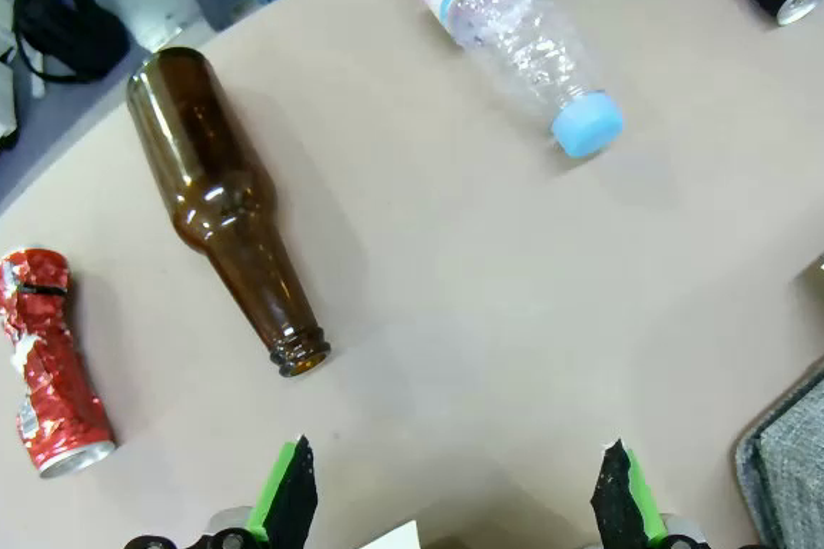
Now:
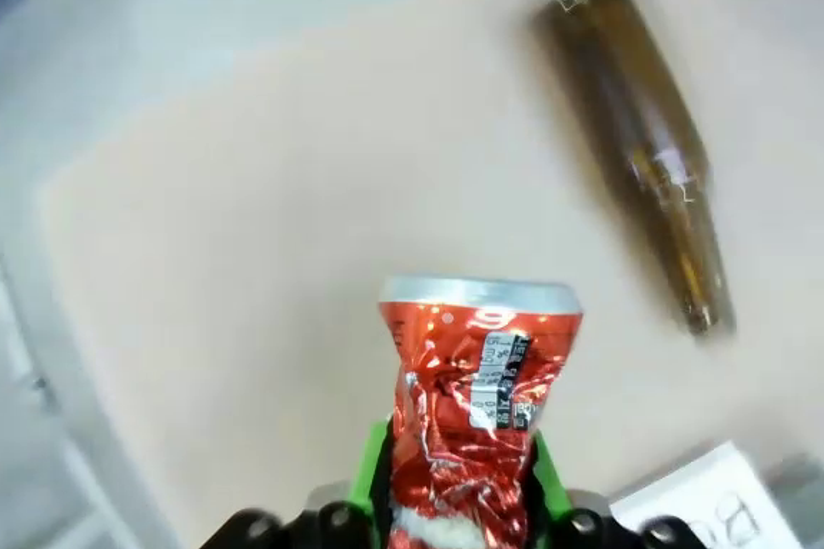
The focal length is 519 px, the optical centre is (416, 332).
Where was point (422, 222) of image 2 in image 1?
[98, 303]
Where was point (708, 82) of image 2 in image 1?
[342, 103]
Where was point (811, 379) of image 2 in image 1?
[568, 431]
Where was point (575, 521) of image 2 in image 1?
on the gripper
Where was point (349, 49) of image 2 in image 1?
[66, 175]
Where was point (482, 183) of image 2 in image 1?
[134, 263]
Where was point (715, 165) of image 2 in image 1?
[351, 187]
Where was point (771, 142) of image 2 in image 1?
[433, 139]
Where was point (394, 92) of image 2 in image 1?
[86, 201]
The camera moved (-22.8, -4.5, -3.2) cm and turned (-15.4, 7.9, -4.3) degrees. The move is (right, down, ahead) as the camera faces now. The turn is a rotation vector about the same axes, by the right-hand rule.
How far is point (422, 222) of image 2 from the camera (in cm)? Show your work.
Same point in image 1: (98, 303)
Lens distortion: too large to triangulate
Depth ≈ 26.3 cm
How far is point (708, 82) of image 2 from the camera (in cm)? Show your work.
Same point in image 1: (342, 103)
Lens distortion: too large to triangulate
Depth ≈ 24.1 cm
